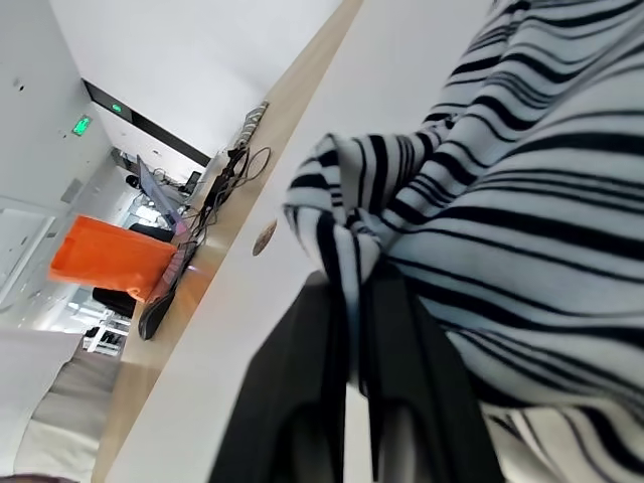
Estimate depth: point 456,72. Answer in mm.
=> 167
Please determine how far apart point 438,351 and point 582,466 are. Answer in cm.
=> 4.9
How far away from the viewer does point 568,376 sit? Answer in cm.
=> 7.7
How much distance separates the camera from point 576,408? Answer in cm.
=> 7.4
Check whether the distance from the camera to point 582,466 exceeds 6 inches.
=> No
